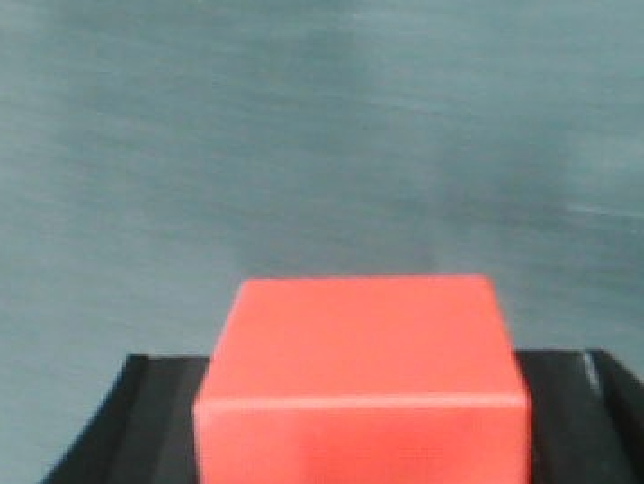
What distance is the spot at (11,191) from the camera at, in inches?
Approximately 6.4 inches.
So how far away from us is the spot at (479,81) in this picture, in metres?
Approximately 0.149 metres.
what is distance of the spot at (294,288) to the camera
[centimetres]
Approximately 11.6 centimetres.
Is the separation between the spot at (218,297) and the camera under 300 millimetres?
Yes.
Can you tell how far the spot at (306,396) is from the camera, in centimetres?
Approximately 9.0 centimetres.
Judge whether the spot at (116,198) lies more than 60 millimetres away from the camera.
Yes.
